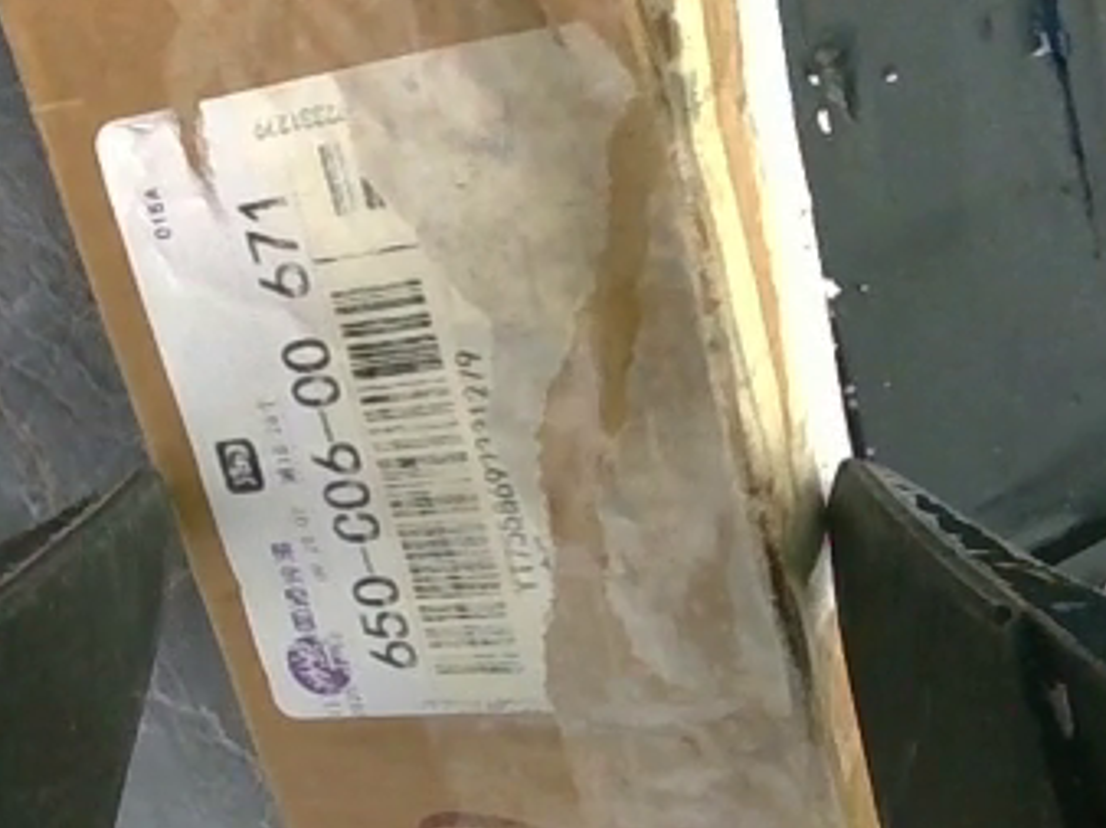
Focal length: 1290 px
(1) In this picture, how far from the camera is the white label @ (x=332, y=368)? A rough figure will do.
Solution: 14 cm.
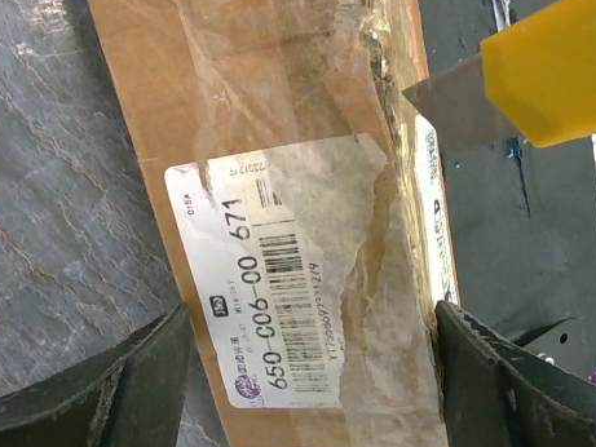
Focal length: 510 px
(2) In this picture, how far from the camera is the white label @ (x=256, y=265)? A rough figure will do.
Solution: 14 cm.
